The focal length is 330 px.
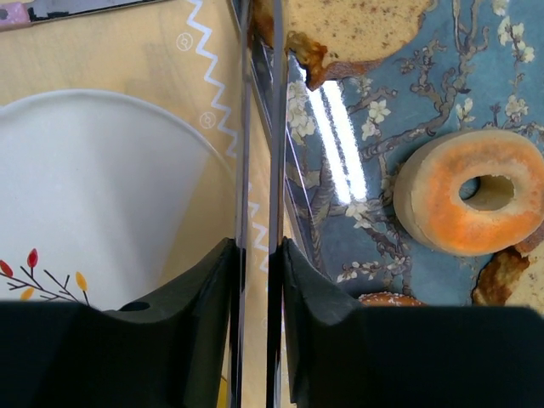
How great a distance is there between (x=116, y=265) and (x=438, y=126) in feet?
0.804

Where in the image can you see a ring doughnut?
(467, 200)

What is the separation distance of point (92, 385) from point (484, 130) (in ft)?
0.771

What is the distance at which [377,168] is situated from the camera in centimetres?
23.6

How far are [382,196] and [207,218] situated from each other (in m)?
0.125

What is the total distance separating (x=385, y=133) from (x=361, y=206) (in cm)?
5.4

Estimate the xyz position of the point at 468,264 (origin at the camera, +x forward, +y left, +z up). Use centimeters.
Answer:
(25.6, -15.2, -4.3)

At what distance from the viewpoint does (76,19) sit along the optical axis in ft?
0.676

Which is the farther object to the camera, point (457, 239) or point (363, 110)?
point (363, 110)

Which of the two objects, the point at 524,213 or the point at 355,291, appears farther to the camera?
the point at 355,291

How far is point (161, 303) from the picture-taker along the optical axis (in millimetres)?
77

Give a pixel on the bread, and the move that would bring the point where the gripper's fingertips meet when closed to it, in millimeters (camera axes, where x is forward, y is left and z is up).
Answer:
(357,29), offset (43, -56, 121)

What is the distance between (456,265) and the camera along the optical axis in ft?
0.837

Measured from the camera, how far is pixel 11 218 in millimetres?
218

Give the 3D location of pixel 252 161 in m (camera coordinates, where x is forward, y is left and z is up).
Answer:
(0.229, 0.013, 0.033)

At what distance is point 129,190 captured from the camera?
22.2 cm

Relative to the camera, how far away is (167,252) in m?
0.232

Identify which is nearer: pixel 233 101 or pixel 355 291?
pixel 233 101

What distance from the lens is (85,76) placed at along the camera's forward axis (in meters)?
0.212
